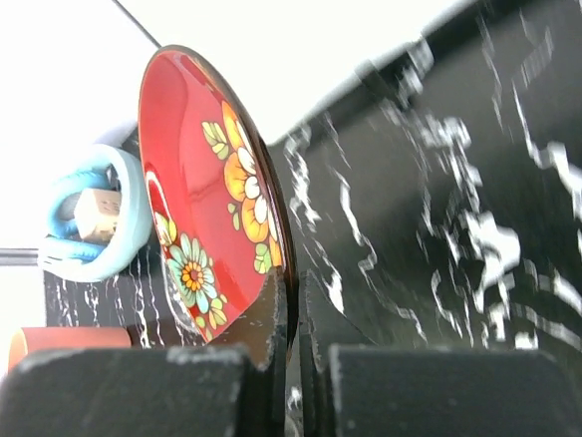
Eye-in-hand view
Pixel (423, 58) closer than pixel (534, 282)? Write 1 for yes and 0 for no. -> 0
How much more distant from the viewpoint is pixel (117, 313) than pixel (290, 185)? Tell me briefly. -> 216mm.
the depth at pixel (363, 139)? Tell me briefly. -> Maybe 312mm.
Can you estimate how far pixel (117, 313) is from pixel (423, 58)? Tell me briefly. -> Close to 528mm.
For this image, is the camera closer to pixel (3, 201) or not, when compared with pixel (408, 102)? Write 1 for yes and 0 for no. -> 0
How far is pixel (290, 185) to pixel (408, 102)? Tell me briefly. -> Approximately 127mm.
